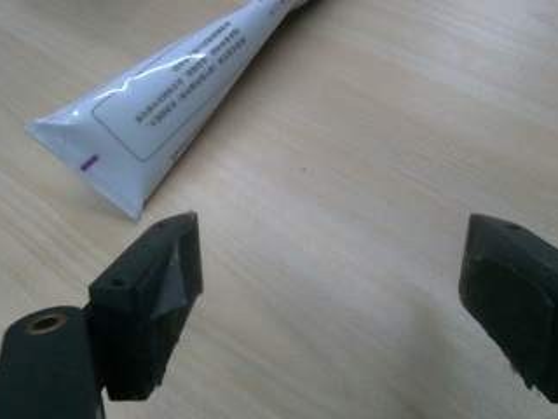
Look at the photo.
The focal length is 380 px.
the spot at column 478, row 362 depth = 4.5 inches
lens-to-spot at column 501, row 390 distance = 4.3 inches
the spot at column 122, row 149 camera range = 5.4 inches
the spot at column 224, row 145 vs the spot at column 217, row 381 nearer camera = the spot at column 217, row 381
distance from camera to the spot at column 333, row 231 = 5.5 inches
